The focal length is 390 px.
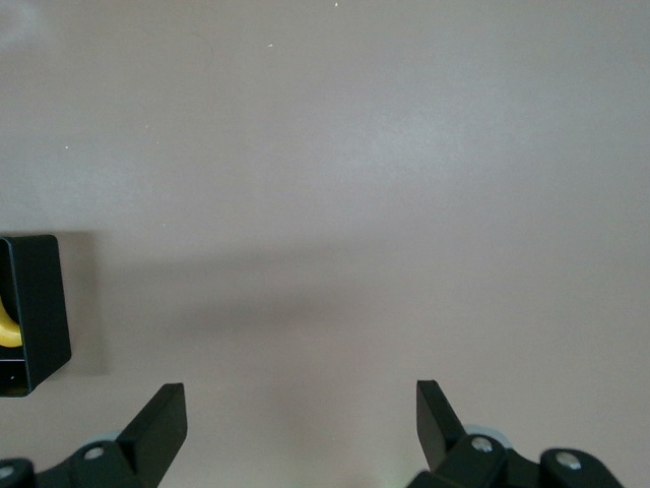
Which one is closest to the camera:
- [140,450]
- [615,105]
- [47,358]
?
[140,450]

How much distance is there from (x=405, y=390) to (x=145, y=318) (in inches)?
17.84

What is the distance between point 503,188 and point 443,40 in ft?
0.78

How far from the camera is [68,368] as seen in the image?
0.68m

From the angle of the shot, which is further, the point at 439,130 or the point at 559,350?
the point at 559,350

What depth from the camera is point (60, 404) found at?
69.4 cm

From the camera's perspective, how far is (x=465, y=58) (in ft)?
1.88

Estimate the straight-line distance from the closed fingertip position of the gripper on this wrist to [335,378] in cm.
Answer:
52.0

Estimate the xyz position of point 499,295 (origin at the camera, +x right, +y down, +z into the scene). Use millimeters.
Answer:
(272, 79, 620)

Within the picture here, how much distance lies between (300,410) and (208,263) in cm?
29.2

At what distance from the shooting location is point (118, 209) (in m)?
0.64

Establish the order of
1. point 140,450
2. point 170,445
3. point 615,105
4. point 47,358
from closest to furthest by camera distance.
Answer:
point 140,450, point 170,445, point 615,105, point 47,358

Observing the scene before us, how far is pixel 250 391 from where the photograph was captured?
669 mm

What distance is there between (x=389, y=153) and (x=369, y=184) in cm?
5.6

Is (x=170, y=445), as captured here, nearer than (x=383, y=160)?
Yes

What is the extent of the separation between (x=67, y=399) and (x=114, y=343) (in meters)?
0.14

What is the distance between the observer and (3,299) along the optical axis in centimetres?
66.4

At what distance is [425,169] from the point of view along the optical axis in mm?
598

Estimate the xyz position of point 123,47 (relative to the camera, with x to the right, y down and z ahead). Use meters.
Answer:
(-0.313, -0.304, 0.597)

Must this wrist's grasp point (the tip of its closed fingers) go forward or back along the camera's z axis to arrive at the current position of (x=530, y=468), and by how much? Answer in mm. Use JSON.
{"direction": "back", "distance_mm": 63}

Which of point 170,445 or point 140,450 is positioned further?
point 170,445

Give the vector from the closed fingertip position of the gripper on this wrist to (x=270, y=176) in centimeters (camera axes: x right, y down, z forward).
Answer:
(-7.8, -16.8, 45.0)

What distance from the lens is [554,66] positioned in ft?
1.86

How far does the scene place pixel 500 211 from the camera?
601 millimetres

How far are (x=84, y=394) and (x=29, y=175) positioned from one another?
387 mm

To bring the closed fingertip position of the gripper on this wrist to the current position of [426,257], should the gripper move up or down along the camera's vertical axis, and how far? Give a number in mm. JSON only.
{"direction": "up", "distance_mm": 41}

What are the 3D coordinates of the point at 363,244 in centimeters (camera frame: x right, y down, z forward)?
(5.6, -0.2, 62.0)
